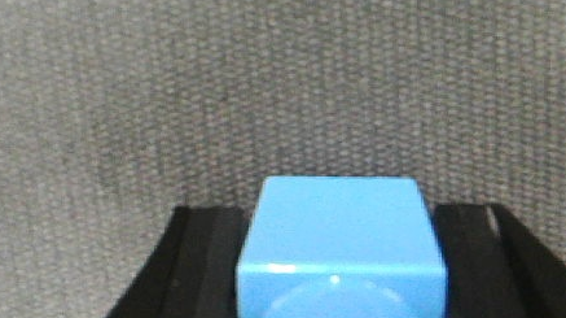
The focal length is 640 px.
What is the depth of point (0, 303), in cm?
13.2
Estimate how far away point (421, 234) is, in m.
0.095
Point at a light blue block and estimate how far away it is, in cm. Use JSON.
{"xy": [341, 270], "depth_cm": 8.6}
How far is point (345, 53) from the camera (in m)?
0.118
